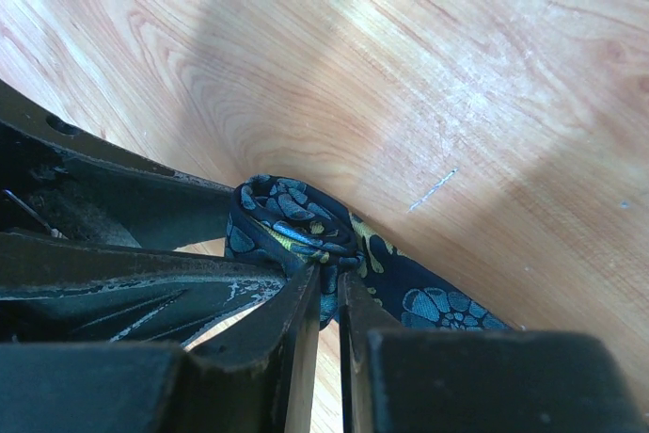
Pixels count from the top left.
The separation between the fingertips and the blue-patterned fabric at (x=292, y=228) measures 2.2 centimeters.
